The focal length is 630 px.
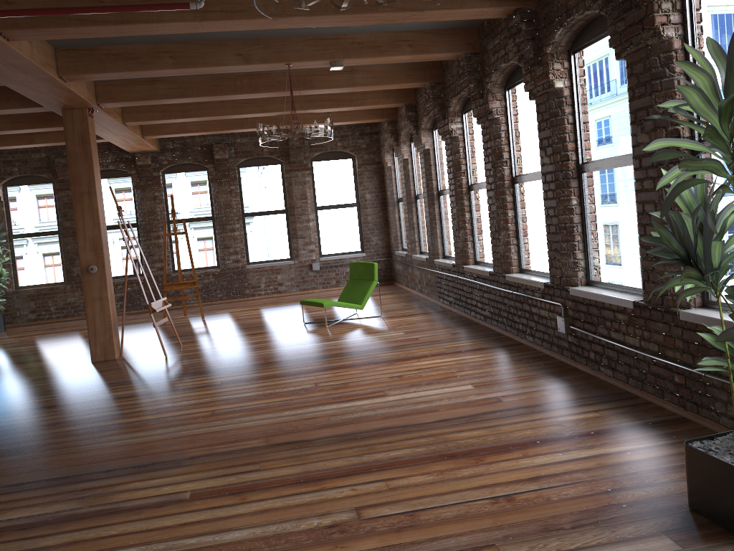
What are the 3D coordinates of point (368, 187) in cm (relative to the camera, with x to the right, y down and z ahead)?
(2, -121, 1315)

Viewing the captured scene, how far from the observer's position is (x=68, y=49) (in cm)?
624

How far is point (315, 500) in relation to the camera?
3.37m

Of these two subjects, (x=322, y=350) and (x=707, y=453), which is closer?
(x=707, y=453)

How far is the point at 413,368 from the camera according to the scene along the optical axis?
19.6ft

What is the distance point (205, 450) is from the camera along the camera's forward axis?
14.1ft

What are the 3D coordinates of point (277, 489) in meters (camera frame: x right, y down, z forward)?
(-0.50, 1.36, 3.56)

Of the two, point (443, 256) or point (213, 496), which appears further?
point (443, 256)

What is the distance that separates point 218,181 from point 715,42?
36.0 ft

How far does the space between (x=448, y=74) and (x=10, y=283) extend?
9307mm

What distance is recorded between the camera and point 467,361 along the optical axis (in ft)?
19.8

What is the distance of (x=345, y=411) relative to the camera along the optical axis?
16.0 ft

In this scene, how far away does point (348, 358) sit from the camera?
262 inches

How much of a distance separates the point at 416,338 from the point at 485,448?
3519mm

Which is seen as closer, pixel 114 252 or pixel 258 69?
pixel 258 69

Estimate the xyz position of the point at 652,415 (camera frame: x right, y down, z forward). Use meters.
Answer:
(1.87, 1.11, 4.16)

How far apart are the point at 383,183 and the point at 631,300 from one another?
351 inches

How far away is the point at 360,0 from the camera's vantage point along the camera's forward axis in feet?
9.24

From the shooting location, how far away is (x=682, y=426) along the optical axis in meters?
3.91

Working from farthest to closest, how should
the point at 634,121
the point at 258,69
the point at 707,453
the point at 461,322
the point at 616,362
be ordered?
the point at 461,322 → the point at 258,69 → the point at 616,362 → the point at 634,121 → the point at 707,453

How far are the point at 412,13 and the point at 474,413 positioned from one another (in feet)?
9.49

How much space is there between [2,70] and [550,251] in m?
5.22

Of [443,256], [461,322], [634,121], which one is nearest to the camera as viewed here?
[634,121]
